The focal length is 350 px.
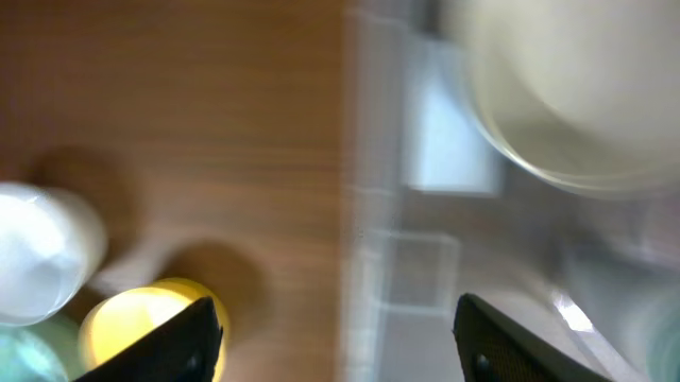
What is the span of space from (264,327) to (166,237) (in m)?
0.13

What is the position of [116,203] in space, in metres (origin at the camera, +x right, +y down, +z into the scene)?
(-0.216, 0.011, 0.330)

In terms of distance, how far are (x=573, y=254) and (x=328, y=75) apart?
10.74 inches

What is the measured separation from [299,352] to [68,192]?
0.903 ft

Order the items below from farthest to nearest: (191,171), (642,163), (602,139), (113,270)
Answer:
(113,270)
(191,171)
(602,139)
(642,163)

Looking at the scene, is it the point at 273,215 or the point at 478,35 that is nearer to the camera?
the point at 478,35

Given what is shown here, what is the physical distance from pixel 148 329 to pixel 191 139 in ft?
0.66

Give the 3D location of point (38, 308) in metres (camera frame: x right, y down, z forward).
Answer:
(-0.273, 0.105, 0.309)

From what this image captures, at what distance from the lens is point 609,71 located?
261 mm

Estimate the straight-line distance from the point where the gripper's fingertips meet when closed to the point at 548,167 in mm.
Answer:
218

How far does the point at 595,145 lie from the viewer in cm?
26.6

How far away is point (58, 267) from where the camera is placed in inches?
13.48

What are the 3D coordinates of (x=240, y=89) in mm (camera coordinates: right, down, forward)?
(-88, -90, 304)

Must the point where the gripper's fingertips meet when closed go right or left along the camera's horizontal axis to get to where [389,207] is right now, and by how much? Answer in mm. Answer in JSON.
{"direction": "right", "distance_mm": 45}

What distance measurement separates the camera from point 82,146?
12.68 inches

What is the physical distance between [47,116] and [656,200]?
0.56 m

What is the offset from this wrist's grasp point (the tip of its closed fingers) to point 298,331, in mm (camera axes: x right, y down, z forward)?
(-42, 106, 248)

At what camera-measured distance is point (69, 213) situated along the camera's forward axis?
0.29 metres

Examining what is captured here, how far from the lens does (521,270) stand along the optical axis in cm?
31.8

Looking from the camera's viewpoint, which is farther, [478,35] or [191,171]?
[191,171]

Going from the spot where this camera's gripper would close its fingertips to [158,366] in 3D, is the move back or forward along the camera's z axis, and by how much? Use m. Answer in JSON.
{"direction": "back", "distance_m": 0.031}

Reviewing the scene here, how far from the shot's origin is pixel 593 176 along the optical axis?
0.813 feet

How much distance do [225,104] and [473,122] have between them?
0.715 feet

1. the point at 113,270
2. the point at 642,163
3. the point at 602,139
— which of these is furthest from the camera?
the point at 113,270

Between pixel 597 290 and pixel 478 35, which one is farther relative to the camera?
pixel 597 290

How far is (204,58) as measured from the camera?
30.1 cm

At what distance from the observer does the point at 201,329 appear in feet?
0.27
